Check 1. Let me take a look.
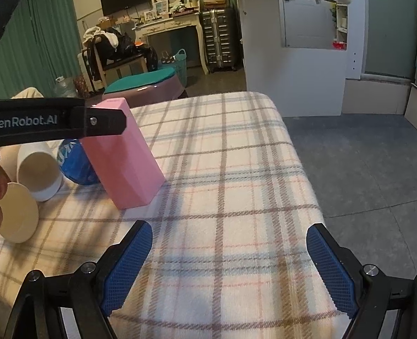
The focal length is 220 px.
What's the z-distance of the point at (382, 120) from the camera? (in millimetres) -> 1076 millimetres.
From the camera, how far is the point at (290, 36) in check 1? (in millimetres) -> 1017 millimetres.
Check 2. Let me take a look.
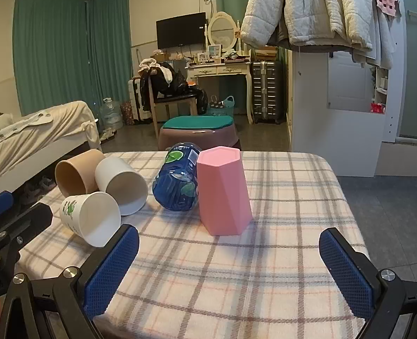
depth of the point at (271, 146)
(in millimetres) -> 1802 millimetres.
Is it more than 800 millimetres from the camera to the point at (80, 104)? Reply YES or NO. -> YES.
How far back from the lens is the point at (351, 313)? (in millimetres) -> 130 millimetres.
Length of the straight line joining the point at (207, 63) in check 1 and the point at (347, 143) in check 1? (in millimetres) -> 1730 millimetres.
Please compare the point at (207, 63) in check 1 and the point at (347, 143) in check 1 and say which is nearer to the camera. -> The point at (347, 143) in check 1.
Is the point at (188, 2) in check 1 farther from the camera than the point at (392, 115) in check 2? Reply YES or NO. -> YES.
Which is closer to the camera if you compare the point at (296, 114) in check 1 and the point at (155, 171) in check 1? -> The point at (155, 171) in check 1.
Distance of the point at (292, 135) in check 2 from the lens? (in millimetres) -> 1210 millimetres.
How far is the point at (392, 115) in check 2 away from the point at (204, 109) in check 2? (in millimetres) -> 1526 millimetres.
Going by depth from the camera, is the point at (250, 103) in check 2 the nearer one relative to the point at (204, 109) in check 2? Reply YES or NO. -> NO.
